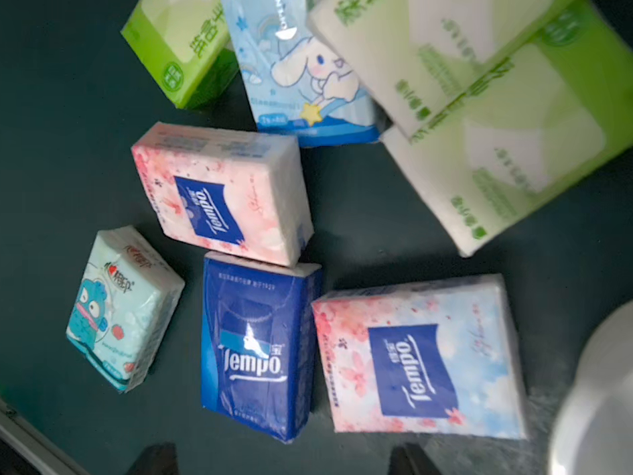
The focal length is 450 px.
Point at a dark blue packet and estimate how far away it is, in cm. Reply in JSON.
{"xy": [258, 346], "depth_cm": 20.3}
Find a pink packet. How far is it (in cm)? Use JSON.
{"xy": [422, 362], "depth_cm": 17.1}
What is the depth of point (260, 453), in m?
0.244
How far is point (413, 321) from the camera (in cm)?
17.2
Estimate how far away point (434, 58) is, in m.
0.145
